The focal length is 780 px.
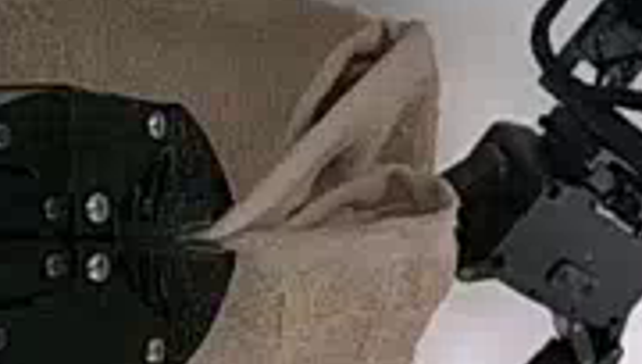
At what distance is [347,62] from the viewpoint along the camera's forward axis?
13.40 inches

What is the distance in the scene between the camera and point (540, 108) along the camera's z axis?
0.436 meters

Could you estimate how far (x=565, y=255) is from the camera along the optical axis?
0.941ft

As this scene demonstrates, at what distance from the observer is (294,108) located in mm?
340

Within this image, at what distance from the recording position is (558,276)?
28.9 centimetres

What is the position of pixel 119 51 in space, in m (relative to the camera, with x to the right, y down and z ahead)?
(-0.070, -0.046, 0.306)

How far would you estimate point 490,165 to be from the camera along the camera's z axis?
0.299m

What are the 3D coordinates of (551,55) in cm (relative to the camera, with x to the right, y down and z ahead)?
(9.1, -5.1, 29.9)

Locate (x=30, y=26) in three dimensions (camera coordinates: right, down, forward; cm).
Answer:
(-9.4, -5.1, 28.9)

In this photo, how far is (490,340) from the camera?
1.468 feet

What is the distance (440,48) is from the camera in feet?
1.301

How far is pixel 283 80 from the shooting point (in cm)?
33.6
